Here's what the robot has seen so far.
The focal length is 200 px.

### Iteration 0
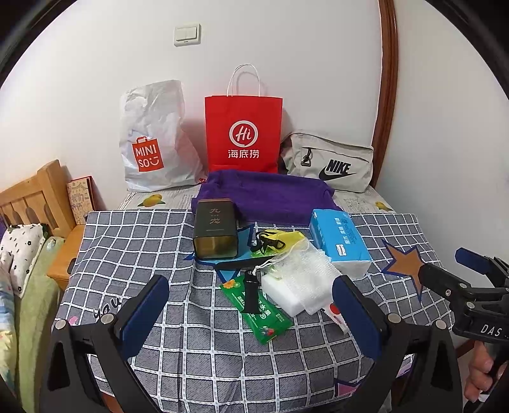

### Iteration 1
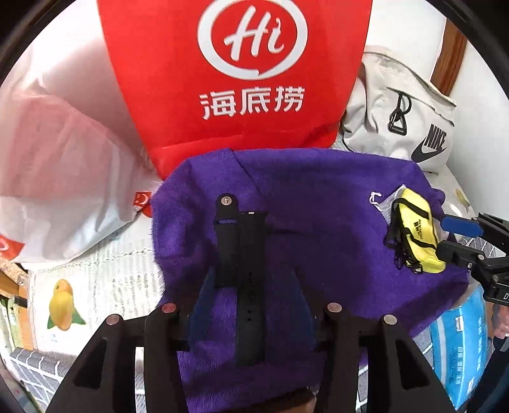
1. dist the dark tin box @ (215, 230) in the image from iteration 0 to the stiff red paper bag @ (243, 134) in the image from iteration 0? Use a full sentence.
The straight-line distance between the dark tin box @ (215, 230) in the image from iteration 0 and the stiff red paper bag @ (243, 134) in the image from iteration 0 is 34.6 cm.
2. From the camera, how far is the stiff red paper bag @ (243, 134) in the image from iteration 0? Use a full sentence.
In camera coordinates, the stiff red paper bag @ (243, 134) in the image from iteration 0 has a depth of 54.2 cm.
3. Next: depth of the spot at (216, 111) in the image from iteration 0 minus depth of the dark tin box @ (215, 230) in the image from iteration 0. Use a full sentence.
Compared with the dark tin box @ (215, 230) in the image from iteration 0, the spot at (216, 111) in the image from iteration 0 is farther from the lens by 16.0 cm.
